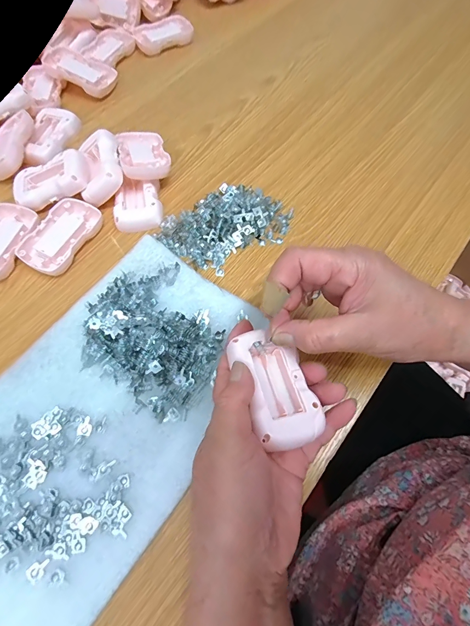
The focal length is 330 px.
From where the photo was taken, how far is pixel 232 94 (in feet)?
1.537

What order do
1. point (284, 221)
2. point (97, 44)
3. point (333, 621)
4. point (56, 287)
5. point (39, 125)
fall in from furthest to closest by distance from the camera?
1. point (97, 44)
2. point (39, 125)
3. point (284, 221)
4. point (56, 287)
5. point (333, 621)

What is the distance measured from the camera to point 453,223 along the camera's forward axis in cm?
37.4

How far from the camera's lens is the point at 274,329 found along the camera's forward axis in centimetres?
23.2

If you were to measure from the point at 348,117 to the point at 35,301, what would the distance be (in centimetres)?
45.0

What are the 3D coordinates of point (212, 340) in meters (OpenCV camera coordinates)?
(-0.020, 0.024, 0.293)

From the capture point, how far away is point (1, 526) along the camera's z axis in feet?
0.792

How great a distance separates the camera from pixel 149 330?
11.10 inches

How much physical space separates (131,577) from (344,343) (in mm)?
228

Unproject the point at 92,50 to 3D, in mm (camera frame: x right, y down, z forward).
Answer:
(-211, -389, 484)

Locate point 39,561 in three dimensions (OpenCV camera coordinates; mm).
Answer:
(-140, 177, 233)

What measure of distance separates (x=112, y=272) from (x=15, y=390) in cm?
13.5

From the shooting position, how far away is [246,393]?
21.2cm

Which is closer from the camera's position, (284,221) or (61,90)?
(284,221)

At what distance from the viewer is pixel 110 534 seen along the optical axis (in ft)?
0.788

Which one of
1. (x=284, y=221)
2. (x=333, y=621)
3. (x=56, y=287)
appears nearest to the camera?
(x=333, y=621)

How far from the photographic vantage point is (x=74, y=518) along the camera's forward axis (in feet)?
0.799

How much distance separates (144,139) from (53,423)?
0.338 m

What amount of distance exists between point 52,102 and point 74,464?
465 mm

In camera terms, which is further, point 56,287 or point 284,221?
point 284,221

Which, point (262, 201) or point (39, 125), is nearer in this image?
point (262, 201)

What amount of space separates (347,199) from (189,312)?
0.767 ft

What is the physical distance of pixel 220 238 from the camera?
1.136 ft
